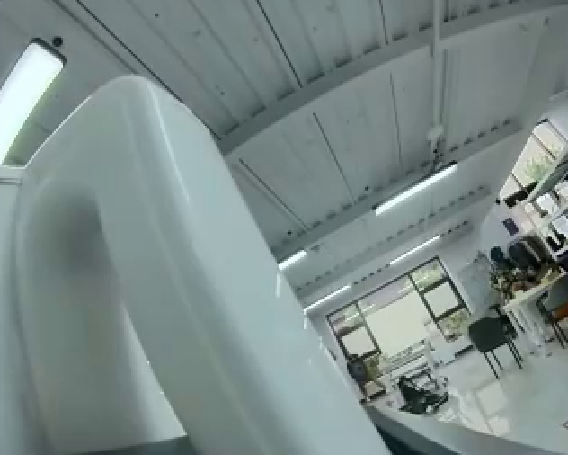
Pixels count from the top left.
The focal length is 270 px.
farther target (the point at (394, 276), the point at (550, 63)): point at (394, 276)
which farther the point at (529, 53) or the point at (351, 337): point at (351, 337)
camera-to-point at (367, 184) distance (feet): 11.2
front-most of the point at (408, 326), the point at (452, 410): point at (452, 410)
